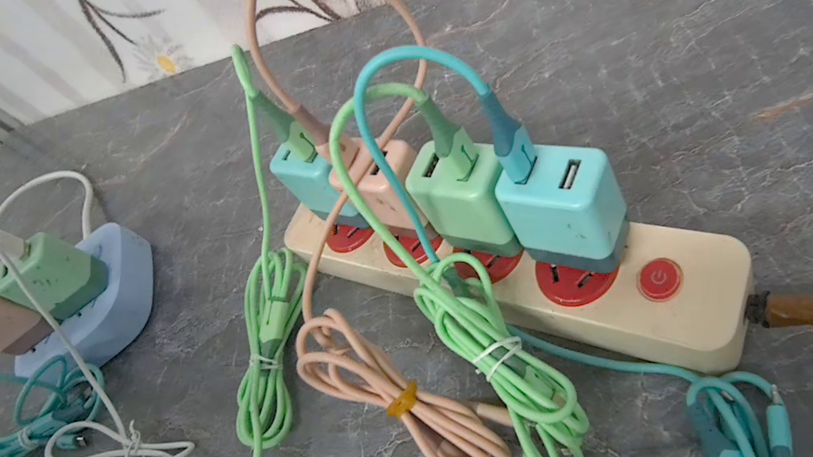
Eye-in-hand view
Where would you grab the beige power strip seen at (682, 326), its left or right side, to pull it out toward the nearest side edge of the image?
right

If the photo were flipped upside down, which of the beige power strip seen at (682, 326) or the teal adapter seen at (565, 210) would end up nearer the bottom edge?
the teal adapter

